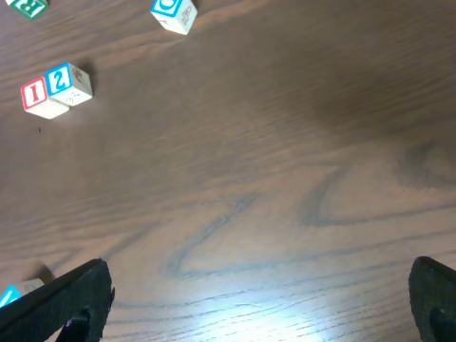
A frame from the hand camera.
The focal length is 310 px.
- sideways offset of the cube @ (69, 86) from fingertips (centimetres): left by 18.9
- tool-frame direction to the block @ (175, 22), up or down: up
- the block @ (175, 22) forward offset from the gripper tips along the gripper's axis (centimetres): 26.6
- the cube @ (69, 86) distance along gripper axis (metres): 0.242
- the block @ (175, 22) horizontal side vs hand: left
